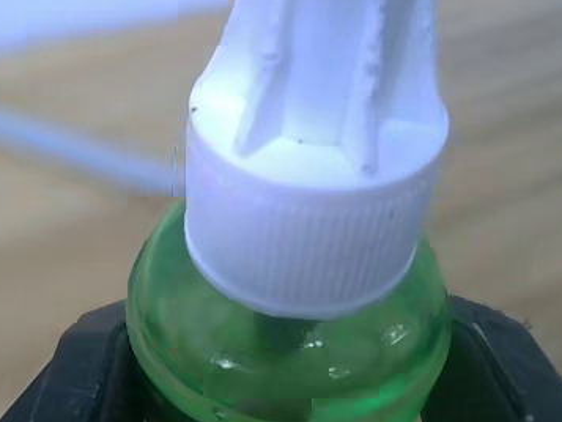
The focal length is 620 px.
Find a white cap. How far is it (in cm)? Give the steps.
Pixel: (317, 134)
Edge pixels: (191, 107), (443, 107)
Size in the image = 443 - 191 = 252 px
Actual size ~ 2.5 cm
Depth = focal length * actual size / size in the image = 620 * 2.5 / 252 = 6.2 cm
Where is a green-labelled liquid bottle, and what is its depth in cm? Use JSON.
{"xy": [288, 307], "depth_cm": 6.4}
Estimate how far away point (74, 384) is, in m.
0.07
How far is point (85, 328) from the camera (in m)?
0.08
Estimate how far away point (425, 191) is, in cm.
6.1
